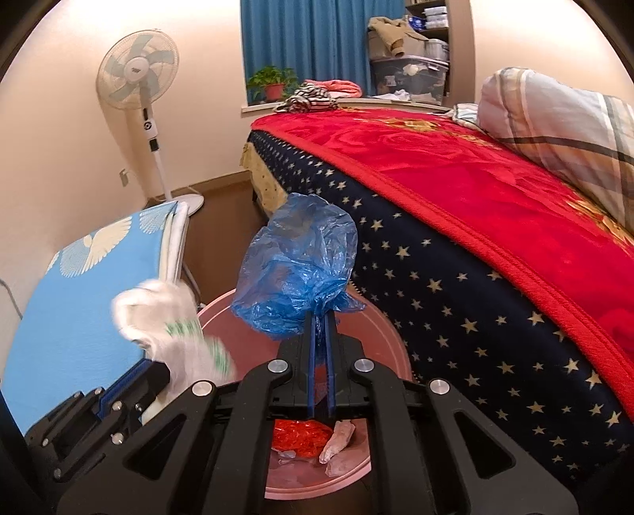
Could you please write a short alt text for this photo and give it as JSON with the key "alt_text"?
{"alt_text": "A gripper holds a crumpled plastic bag above a round pink bin beside a bed."}
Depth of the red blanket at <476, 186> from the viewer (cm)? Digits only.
19.4
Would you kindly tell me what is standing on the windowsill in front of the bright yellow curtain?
The curtain is actually blue, and a small potted plant stands on the windowsill in front of it.
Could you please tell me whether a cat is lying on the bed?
No, there is no cat on the bed.
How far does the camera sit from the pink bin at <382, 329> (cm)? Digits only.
24.7
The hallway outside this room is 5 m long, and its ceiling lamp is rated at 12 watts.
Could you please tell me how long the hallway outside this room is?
The hallway is 5 m long.
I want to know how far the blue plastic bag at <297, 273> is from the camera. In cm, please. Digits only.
12.9
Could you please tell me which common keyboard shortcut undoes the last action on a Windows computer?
Ctrl + Z
